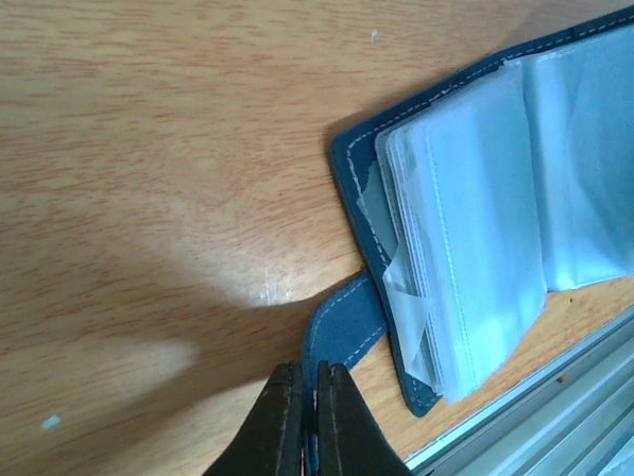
Q: Roughly how far is the surface at <174, 139> from the surface at <489, 189> in the actual scene, in millimetres?
A: 95mm
Q: Estimate, in the real 3D scene, the distance from the surface at <503, 290> to the surface at <508, 124>. Report lengths in millimetres.
A: 56mm
Q: Tell me how far into the scene the surface at <108, 140> sits, measured from the camera. Report lengths in millimetres.
A: 78mm
